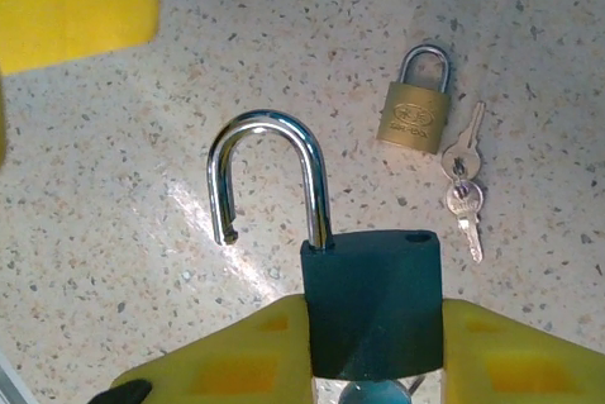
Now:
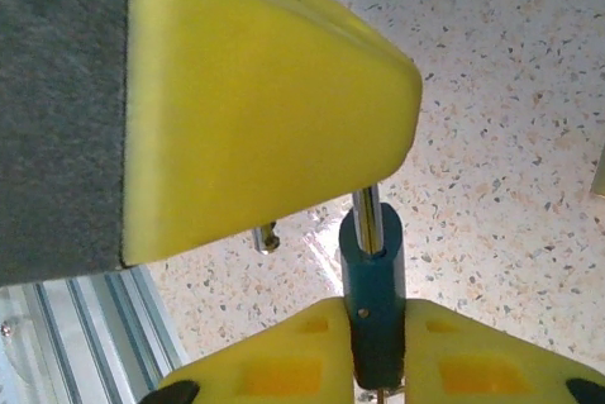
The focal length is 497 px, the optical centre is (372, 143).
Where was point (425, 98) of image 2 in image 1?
[229, 58]
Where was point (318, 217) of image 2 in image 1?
[130, 183]
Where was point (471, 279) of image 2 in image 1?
[282, 226]
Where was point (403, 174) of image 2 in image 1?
[212, 133]
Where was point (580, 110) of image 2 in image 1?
[368, 66]
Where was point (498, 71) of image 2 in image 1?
[296, 30]
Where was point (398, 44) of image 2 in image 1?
[199, 4]
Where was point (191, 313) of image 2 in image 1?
out of view
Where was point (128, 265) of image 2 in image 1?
moved
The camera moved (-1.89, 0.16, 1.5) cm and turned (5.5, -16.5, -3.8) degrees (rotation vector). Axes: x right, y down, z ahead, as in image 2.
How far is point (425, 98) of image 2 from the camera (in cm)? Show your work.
Match in image 1: (229, 58)
Lens distortion: small
With the camera's turn undone = (229, 58) rotated by (-5.5, 16.5, 3.8) degrees = (381, 105)
Parallax in x = 381 − 425 = -44 px
Pixels from centre = 381 − 372 = 9 px
Depth = (focal length × move right − pixels from centre × move ahead) ÷ parallax = (497 × (-1.89) − 9 × 1.5) ÷ (-44) = (-939.33 − 13.5) ÷ (-44) = -952.83 ÷ (-44) = 21.7 cm
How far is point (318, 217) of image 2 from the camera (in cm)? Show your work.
Match in image 1: (130, 183)
Lens distortion: small
With the camera's turn undone = (130, 183) rotated by (-5.5, 16.5, 3.8) degrees = (284, 216)
Parallax in x = 284 − 318 = -34 px
Pixels from centre = 284 − 372 = -88 px
Depth = (focal length × move right − pixels from centre × move ahead) ÷ parallax = (497 × (-1.89) − (-88) × 1.5) ÷ (-34) = (-939.33 − (-132)) ÷ (-34) = -807.33 ÷ (-34) = 23.7 cm
